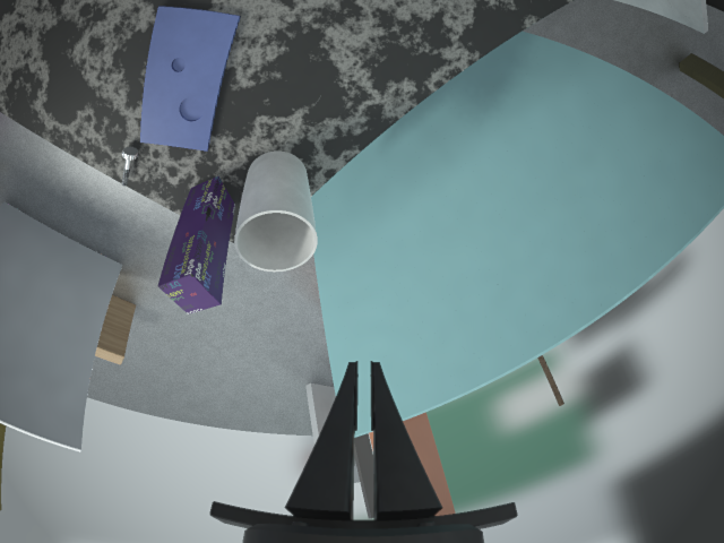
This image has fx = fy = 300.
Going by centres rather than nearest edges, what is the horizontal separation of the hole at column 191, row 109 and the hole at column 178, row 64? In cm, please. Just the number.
7.5
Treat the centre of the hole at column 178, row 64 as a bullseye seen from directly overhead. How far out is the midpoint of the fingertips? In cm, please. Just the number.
20.4
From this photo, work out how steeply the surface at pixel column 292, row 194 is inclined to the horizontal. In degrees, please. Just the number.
89
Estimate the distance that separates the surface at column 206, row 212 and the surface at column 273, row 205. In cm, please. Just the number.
12.7
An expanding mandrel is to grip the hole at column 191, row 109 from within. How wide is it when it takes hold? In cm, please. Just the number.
4.1
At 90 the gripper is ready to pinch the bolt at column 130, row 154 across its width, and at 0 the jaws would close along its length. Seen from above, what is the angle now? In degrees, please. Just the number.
53
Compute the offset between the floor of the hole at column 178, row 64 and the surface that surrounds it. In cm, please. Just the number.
0.7
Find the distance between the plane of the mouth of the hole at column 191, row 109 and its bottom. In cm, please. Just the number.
0.6
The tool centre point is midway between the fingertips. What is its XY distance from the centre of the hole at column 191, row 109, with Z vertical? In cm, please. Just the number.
17.9
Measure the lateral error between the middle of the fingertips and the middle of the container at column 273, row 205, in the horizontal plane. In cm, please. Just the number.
15.6
